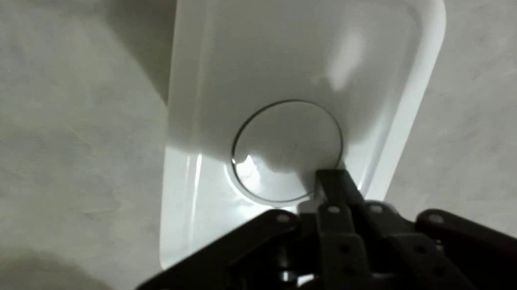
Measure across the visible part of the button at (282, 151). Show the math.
Actual size ≈ 5.2 cm
Edges: (246, 191), (323, 109)
Apparent size = √((323 − 246)² + (191 − 109)²) = 112 px
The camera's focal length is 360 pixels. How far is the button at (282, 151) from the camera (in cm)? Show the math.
Depth = focal length × actual size / apparent size = 360 × 5.2 / 112 = 16.7 cm
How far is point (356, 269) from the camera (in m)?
0.089
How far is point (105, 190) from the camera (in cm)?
33.0
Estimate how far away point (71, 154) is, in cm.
30.9
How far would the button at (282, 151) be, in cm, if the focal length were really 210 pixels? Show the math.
Depth = focal length × actual size / apparent size = 210 × 5.2 / 112 = 9.8 cm
